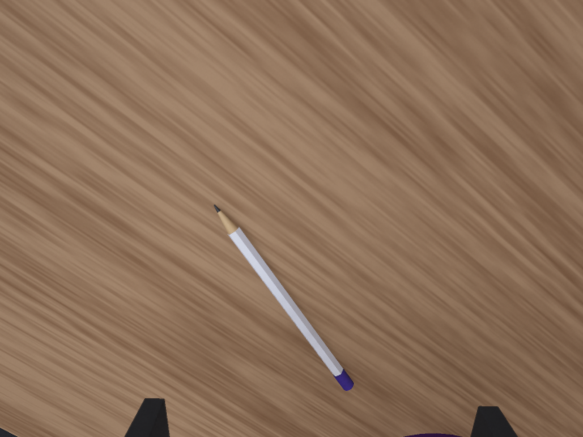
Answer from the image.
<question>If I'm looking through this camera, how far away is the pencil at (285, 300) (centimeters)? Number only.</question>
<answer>20.5</answer>
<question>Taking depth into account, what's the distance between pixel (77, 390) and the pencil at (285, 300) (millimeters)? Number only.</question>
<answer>146</answer>
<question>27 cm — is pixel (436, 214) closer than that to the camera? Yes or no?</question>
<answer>Yes</answer>
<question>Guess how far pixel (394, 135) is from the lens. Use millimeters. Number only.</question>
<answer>178</answer>
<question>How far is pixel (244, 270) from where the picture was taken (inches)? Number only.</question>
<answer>8.1</answer>
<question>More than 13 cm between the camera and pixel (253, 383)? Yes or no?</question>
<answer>Yes</answer>
